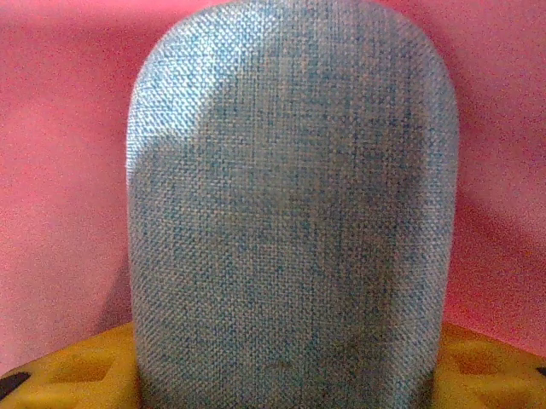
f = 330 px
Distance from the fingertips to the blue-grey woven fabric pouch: 48 mm.
